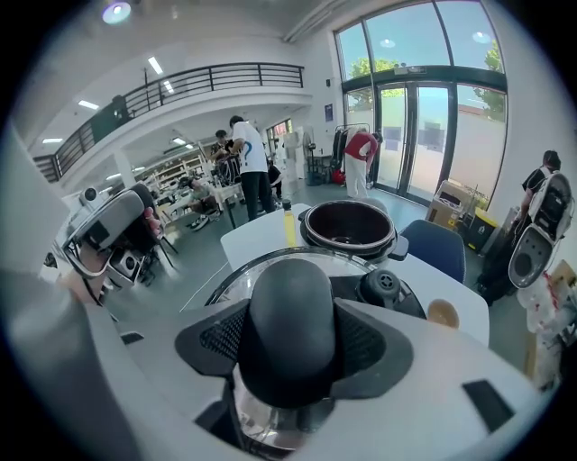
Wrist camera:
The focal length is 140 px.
Quick one: the spot at (321,152) nearer the lens than the spot at (323,195)? Answer: no
Would you say the spot at (320,180) or the spot at (398,185) is farther from the camera? Answer: the spot at (320,180)
How far is the spot at (266,135) from me, looking through this camera (meters)? Answer: 6.37 metres
depth from camera for the spot at (274,113)
(Unit: meters) Answer: 4.78 metres
What's the distance to the spot at (209,204) from the camera position (meters)? Answer: 2.97 metres
